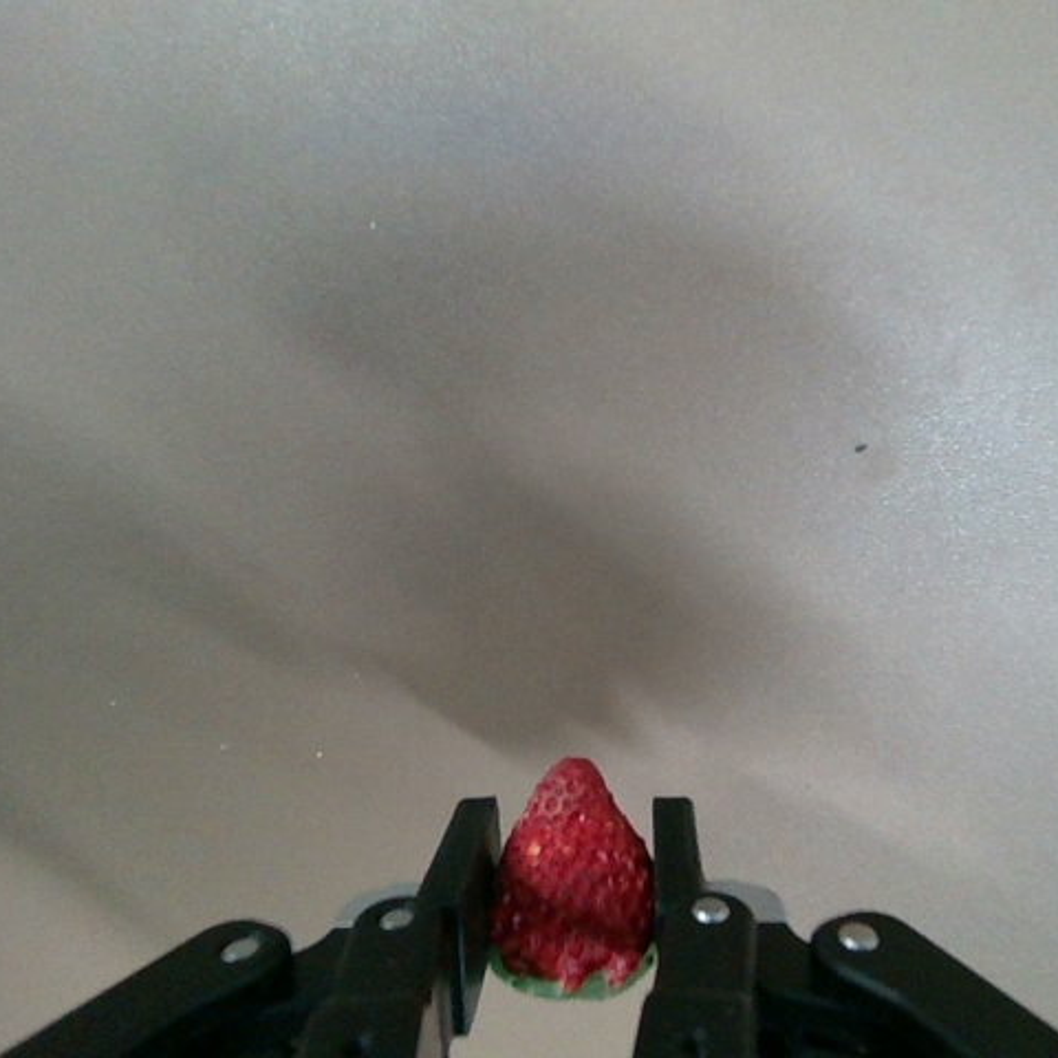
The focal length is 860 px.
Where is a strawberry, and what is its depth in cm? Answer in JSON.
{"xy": [574, 891], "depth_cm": 13.9}
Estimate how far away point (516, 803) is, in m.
0.208
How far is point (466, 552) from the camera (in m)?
0.196
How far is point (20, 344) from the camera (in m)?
0.199
